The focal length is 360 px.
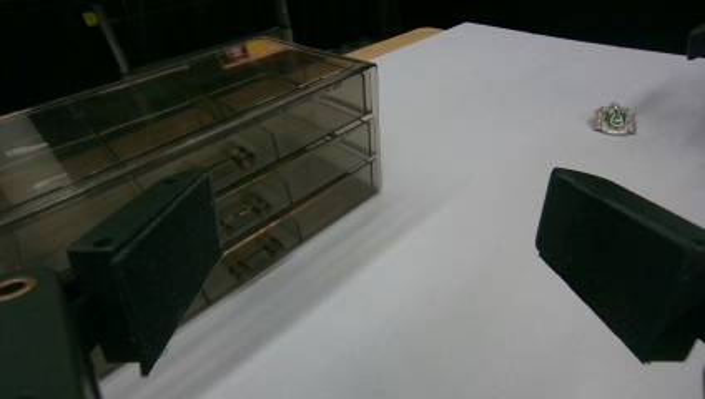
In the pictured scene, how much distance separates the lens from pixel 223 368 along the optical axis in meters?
0.194

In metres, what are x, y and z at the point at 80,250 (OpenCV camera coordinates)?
(-0.043, 0.008, 0.057)

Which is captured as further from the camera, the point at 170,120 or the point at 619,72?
the point at 619,72

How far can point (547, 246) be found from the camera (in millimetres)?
91

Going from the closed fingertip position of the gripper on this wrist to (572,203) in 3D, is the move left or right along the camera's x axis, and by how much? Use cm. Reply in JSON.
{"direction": "right", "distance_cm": 4.1}

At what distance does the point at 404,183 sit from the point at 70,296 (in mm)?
266

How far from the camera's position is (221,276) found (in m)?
0.221

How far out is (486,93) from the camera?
429 millimetres

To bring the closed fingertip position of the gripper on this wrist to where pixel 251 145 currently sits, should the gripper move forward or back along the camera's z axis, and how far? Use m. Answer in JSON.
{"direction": "forward", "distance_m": 0.086}

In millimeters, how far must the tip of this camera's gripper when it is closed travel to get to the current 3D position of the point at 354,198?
170

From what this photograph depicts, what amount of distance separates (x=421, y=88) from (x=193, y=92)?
11.01 inches

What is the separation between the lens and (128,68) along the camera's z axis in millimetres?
1362

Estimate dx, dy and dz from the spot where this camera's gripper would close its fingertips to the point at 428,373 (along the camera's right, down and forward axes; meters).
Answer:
(0.029, 0.086, 0.071)

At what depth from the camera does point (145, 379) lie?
193 millimetres

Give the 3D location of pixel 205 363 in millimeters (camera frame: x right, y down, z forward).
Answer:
(-81, 90, 197)

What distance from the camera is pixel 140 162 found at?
0.536ft

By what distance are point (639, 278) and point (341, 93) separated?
0.623 feet

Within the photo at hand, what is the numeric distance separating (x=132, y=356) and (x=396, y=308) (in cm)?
16.9

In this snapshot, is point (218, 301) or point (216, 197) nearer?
point (216, 197)

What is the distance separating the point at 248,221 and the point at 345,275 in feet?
0.233

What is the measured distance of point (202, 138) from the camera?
0.177m

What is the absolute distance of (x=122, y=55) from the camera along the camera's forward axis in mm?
1330

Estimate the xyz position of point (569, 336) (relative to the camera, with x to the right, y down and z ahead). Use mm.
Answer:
(116, 73, 191)

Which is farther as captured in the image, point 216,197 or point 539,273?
point 539,273

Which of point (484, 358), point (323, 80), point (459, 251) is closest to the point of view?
point (484, 358)

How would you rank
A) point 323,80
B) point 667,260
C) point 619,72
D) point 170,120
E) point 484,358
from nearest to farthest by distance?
point 667,260 → point 484,358 → point 323,80 → point 170,120 → point 619,72

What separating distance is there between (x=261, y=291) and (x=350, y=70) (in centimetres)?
15.1
